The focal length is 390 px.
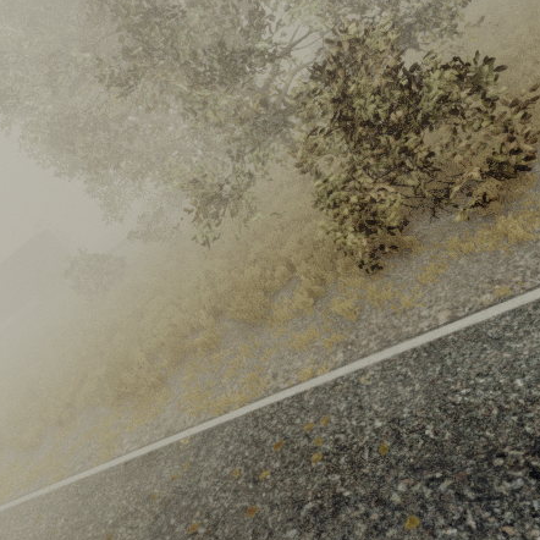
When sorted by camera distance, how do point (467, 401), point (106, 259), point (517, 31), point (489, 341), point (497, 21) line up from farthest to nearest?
point (106, 259) → point (497, 21) → point (517, 31) → point (489, 341) → point (467, 401)

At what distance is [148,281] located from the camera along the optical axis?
1643cm

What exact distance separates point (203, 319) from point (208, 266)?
9.73 ft

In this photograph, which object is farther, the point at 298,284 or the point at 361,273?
the point at 298,284

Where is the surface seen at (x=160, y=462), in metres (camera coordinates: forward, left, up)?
(6.21, 1.76, -3.04)

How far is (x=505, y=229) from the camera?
575cm

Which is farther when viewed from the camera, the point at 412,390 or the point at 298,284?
the point at 298,284

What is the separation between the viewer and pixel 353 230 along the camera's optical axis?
20.8 feet

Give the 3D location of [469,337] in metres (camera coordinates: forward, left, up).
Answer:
(4.63, -2.19, -0.74)

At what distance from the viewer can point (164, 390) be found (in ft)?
27.3

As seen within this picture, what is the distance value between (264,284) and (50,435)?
7.36 metres

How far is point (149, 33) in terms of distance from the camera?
269 inches

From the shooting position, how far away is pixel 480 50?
11.9 m

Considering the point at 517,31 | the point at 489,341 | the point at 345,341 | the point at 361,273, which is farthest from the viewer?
the point at 517,31

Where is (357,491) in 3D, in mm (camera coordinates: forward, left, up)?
(3934, -807, -2103)

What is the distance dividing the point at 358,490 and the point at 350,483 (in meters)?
0.13

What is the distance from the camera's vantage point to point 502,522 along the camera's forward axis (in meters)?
3.11

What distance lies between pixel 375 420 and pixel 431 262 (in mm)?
2925

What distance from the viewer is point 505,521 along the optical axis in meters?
3.11

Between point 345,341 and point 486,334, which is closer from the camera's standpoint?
point 486,334

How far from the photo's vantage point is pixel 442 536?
10.7ft

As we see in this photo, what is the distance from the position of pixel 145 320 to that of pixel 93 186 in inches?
363

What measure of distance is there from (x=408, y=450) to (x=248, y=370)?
354 centimetres
